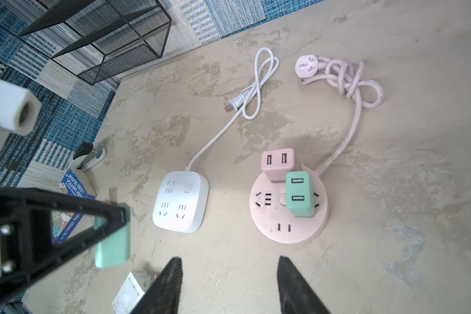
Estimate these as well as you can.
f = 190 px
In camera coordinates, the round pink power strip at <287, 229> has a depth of 9 inches.
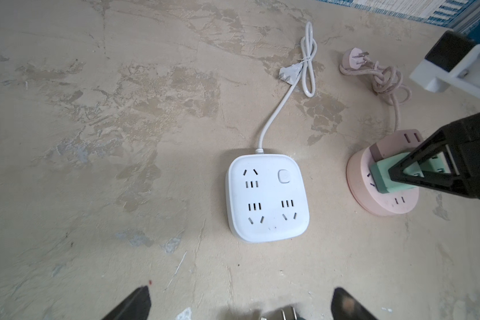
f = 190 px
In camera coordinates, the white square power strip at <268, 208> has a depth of 9 inches.
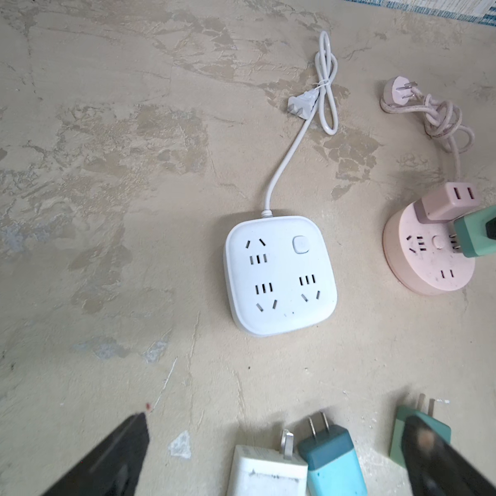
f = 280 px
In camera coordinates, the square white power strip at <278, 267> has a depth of 10 inches.
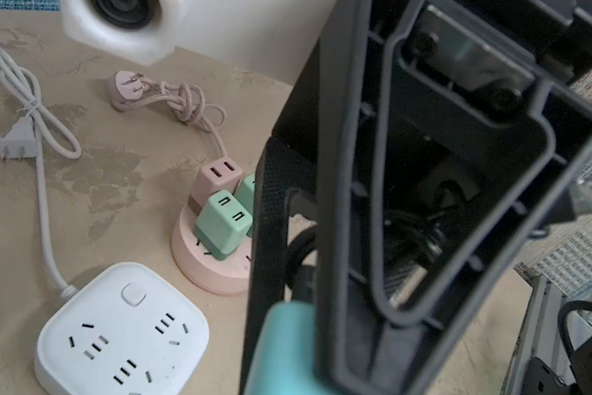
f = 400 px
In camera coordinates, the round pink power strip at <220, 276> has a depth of 14 inches.
